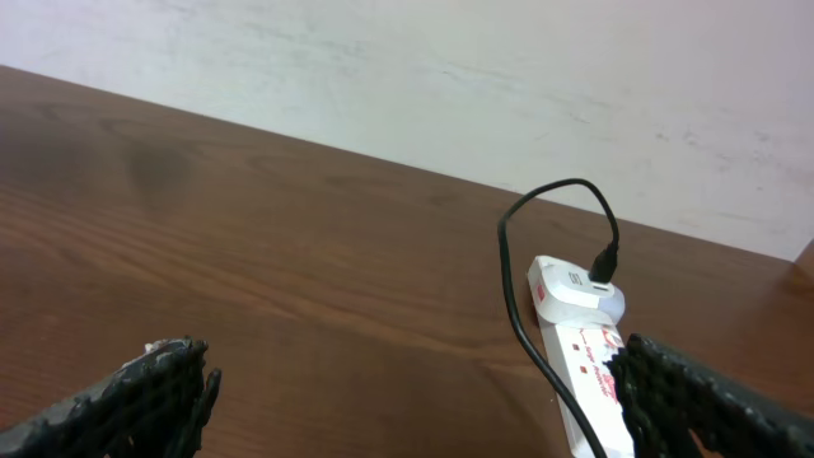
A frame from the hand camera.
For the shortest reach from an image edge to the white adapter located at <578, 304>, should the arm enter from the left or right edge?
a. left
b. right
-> b. right
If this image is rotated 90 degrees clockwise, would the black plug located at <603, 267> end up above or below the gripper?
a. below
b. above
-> a. below
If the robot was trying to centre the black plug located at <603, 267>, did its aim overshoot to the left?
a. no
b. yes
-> b. yes
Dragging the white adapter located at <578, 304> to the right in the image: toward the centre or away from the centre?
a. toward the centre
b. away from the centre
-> b. away from the centre
